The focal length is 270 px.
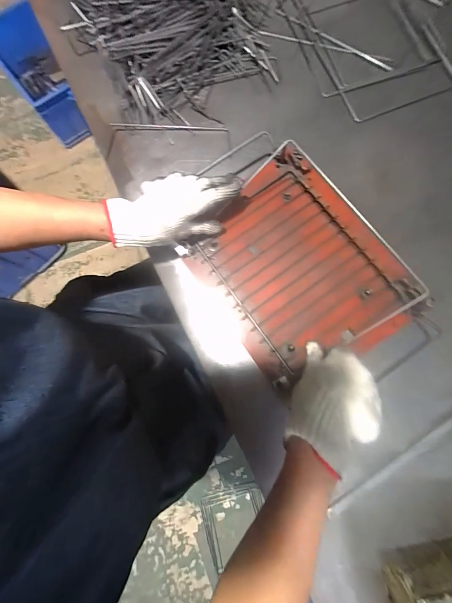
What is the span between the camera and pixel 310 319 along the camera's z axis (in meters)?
0.371

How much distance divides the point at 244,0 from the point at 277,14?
0.063 m

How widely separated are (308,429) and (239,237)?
268mm

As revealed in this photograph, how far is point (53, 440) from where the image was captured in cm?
19.2

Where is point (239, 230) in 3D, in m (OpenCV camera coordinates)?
(0.021, -0.105, 0.399)

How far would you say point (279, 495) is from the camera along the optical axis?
0.797ft

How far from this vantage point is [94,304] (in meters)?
0.459

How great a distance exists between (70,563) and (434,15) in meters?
0.846

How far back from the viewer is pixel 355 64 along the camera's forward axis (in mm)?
453

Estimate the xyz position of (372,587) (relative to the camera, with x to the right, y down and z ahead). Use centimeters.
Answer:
(17.0, 33.3, 31.3)

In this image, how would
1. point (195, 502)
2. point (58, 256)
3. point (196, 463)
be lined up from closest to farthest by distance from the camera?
point (196, 463) → point (195, 502) → point (58, 256)

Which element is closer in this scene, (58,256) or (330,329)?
(330,329)

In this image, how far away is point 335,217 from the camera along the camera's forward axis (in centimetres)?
38.8

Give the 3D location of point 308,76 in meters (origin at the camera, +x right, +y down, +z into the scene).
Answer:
(0.140, -0.380, 0.453)

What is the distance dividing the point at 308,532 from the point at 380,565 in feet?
0.625

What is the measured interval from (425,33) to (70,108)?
1.279 meters

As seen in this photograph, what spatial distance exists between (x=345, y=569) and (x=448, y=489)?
15.8cm

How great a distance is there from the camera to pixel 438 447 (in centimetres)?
34.0

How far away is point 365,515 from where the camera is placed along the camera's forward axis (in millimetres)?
322

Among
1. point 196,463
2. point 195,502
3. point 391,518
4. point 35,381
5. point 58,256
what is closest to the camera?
point 35,381

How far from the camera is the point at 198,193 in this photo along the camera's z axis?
344 millimetres

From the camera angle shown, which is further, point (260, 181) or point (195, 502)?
point (195, 502)

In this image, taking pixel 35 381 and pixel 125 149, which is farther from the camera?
pixel 125 149
